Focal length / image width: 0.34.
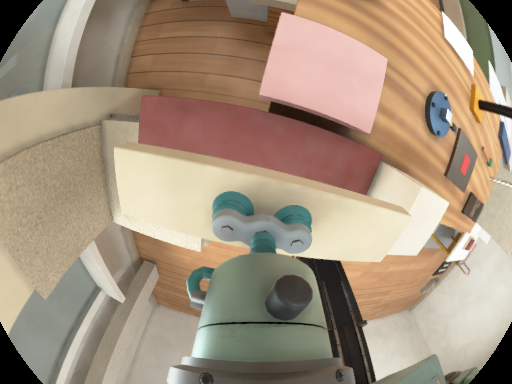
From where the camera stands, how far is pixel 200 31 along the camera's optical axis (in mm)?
719

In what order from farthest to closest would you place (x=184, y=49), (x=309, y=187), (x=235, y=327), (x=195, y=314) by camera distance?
1. (x=195, y=314)
2. (x=184, y=49)
3. (x=309, y=187)
4. (x=235, y=327)

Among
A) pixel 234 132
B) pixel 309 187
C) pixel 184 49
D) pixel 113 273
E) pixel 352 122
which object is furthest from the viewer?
pixel 113 273

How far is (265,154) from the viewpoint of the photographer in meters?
0.274

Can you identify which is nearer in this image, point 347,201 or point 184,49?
point 347,201

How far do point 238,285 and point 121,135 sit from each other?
0.772 metres

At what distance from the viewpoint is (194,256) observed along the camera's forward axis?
1.533 metres

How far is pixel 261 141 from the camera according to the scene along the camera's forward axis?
265mm

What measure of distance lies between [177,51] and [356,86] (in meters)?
1.162

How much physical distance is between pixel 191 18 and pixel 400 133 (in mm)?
1312

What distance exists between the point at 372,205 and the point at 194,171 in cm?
14.8

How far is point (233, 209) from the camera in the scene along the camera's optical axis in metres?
0.114

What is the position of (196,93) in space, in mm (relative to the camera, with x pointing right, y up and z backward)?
(-372, 616, -916)

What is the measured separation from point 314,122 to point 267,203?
0.216m

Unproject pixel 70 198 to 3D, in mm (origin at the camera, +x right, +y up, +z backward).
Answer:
(-741, -26, -402)

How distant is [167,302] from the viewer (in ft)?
6.951

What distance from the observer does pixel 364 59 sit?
6.57 inches

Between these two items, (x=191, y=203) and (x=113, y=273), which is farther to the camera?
(x=113, y=273)

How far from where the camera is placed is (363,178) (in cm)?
28.5

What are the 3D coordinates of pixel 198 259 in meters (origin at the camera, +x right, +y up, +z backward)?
(-0.566, -0.664, -1.549)

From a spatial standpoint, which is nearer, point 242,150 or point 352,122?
point 352,122

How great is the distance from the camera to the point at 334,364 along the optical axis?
27 mm

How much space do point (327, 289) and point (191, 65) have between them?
137.0 cm
